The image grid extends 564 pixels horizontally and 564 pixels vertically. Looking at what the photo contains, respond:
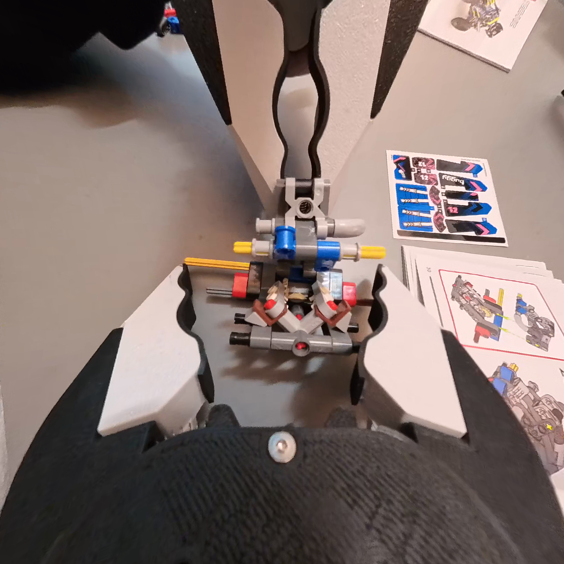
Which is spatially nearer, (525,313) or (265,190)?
(265,190)

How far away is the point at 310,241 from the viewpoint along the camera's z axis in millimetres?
87

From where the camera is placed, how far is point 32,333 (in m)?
0.137

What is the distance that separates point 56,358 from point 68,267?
55 mm

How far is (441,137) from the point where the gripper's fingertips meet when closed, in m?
0.179

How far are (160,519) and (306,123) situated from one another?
234 millimetres

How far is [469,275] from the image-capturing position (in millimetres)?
158

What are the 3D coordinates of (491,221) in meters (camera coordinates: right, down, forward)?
(0.158, -0.046, 0.178)

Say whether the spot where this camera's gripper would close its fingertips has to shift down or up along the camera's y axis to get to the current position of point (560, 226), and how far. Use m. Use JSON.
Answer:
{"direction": "up", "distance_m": 0.028}

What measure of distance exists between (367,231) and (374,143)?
0.082 metres

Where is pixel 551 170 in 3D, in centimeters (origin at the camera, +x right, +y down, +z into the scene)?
(22.3, -9.2, 19.6)

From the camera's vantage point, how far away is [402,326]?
0.085 metres

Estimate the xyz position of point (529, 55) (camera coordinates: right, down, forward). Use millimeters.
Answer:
(247, -226, 236)

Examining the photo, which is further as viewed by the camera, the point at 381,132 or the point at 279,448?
the point at 381,132

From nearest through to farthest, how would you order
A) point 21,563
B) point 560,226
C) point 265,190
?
point 21,563
point 265,190
point 560,226

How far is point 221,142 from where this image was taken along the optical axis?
0.605ft

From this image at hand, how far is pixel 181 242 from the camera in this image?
0.159 meters

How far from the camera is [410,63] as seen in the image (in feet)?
0.734

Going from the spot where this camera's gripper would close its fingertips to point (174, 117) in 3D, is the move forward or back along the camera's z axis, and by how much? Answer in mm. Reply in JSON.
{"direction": "forward", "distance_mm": 36}

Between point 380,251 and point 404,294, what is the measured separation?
2.6 cm

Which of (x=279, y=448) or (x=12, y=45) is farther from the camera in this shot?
(x=12, y=45)

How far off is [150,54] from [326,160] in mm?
219

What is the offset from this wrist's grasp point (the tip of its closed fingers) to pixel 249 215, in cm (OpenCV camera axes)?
(-2.3, -3.3, 1.5)

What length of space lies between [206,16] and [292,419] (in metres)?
0.181

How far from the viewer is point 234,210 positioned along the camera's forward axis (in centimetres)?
16.8

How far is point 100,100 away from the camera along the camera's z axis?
189mm

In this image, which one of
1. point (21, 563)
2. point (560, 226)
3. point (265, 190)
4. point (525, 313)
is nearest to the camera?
point (21, 563)
